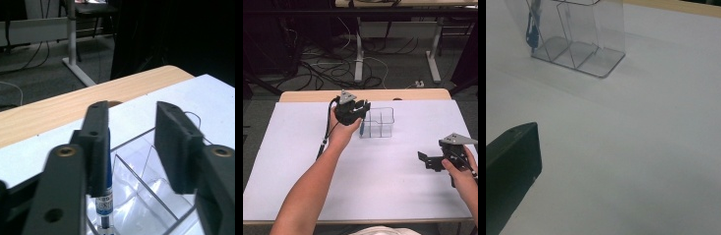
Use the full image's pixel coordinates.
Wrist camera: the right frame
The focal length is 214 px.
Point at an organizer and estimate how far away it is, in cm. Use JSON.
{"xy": [578, 33], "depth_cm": 21.9}
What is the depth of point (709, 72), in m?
0.249
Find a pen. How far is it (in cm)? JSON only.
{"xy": [532, 26], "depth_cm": 24.7}
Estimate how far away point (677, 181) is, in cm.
16.9
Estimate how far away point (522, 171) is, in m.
0.074
